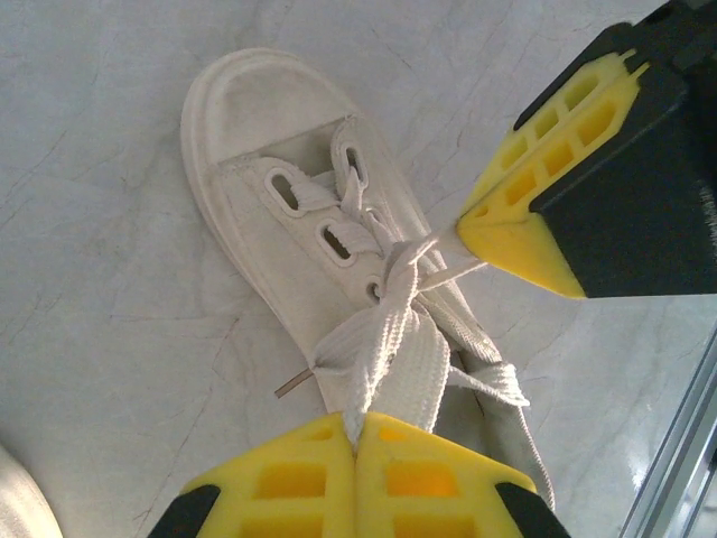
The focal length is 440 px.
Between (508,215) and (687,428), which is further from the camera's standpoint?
(687,428)

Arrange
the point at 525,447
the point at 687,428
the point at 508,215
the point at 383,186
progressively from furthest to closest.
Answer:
the point at 687,428, the point at 383,186, the point at 525,447, the point at 508,215

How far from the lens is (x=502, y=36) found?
298mm

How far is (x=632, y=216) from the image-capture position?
102mm

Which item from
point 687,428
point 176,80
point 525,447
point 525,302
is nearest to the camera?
point 525,447

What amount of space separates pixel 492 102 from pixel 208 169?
0.20 metres

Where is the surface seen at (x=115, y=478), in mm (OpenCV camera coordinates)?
(-109, 96, 200)

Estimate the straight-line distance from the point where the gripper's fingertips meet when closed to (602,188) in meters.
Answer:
0.08

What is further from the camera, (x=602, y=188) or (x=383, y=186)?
(x=383, y=186)

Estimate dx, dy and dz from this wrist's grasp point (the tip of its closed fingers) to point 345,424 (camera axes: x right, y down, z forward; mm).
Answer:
(-2, -6, -10)

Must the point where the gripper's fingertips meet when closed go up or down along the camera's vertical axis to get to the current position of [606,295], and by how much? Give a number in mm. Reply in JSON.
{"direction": "up", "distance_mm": 28}

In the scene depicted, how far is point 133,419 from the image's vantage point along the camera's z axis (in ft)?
0.67

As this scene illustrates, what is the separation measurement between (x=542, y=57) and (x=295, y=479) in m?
0.33

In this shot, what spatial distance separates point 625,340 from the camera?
11.99 inches

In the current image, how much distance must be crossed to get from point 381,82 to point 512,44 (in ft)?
0.35

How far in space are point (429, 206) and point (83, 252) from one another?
0.19 metres

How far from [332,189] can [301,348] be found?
0.07m

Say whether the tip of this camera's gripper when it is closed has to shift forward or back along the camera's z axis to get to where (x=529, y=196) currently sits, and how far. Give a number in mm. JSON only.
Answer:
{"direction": "forward", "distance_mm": 26}

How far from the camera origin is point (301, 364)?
0.763 feet

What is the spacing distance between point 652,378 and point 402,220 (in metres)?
0.24

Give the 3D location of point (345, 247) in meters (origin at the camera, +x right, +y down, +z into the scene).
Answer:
(-0.003, -0.010, 0.180)

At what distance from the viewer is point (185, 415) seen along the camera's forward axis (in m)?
0.21

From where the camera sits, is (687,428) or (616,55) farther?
(687,428)

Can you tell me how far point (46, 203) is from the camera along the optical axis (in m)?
0.20

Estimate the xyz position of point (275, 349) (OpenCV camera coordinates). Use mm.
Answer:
(-40, 41, 229)

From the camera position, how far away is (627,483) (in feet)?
0.96

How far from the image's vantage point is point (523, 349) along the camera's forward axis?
0.28 metres
